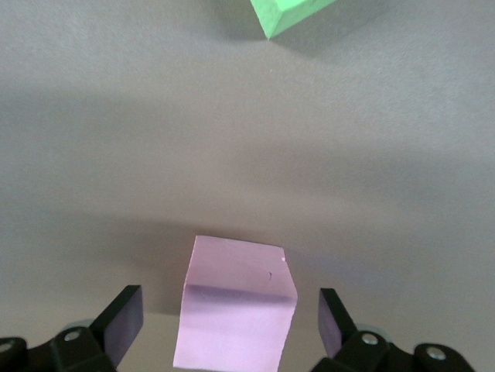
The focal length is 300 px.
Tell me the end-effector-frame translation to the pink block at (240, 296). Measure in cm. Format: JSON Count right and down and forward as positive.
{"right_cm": 0.5, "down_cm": -0.6, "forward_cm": -0.5}

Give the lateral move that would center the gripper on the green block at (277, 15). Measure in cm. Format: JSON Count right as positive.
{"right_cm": 2.3}

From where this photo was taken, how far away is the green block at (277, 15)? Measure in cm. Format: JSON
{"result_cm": 13.6}

